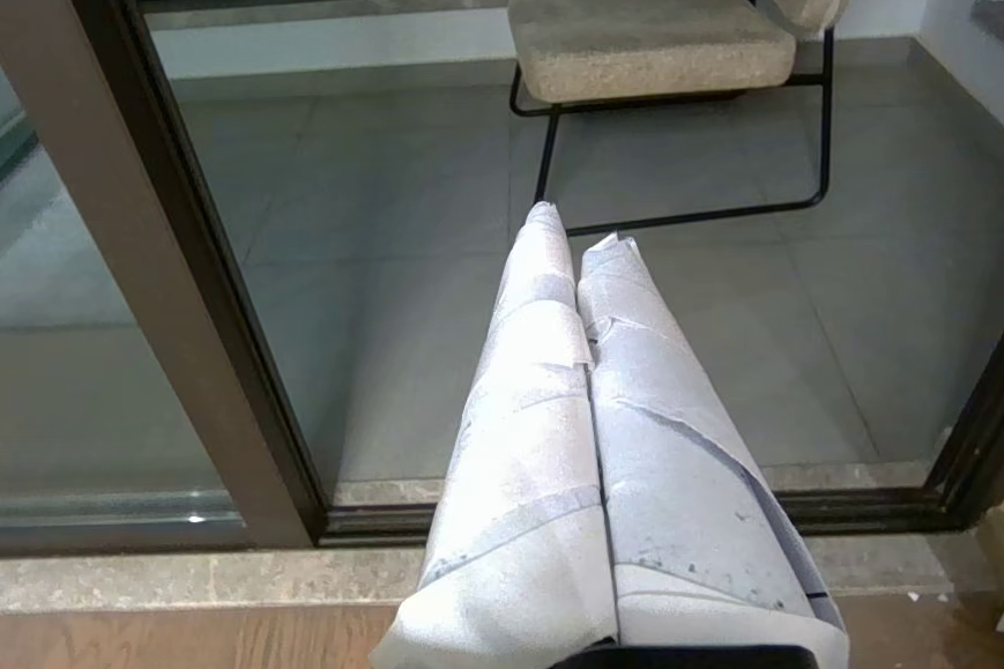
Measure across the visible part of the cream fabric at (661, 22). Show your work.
True size ≈ 52.3 cm
Edge pixels: (512, 34), (763, 15)
Apparent size = √((763 - 512)² + (34 - 15)²) = 252 px
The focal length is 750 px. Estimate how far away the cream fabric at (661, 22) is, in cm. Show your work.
Depth = focal length × true size / apparent size = 750 × 52.3 / 252 = 155.7 cm
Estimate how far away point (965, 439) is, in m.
1.018
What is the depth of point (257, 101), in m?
2.205
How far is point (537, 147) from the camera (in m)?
1.944
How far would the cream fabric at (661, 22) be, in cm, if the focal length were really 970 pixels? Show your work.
Depth = focal length × true size / apparent size = 970 × 52.3 / 252 = 201.3 cm
